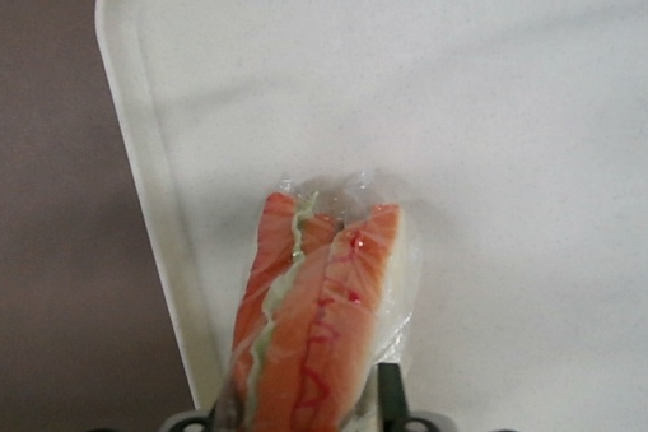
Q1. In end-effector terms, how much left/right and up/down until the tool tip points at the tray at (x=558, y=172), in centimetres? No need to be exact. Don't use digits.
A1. Nine centimetres right, seven centimetres up.

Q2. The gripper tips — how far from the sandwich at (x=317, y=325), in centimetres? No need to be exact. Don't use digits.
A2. Three centimetres.

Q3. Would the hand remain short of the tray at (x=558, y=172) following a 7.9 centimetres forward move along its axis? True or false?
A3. False.

